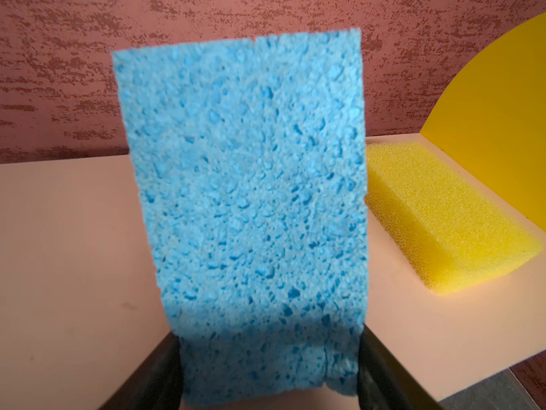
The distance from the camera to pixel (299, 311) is 76 millimetres.
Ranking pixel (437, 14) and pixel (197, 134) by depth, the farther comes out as pixel (437, 14).
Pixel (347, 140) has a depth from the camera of 68 millimetres.
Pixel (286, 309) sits 76 millimetres from the camera.
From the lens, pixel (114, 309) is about 114 millimetres away.
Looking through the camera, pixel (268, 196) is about 69 millimetres away.
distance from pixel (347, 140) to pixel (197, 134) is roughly 43 millimetres
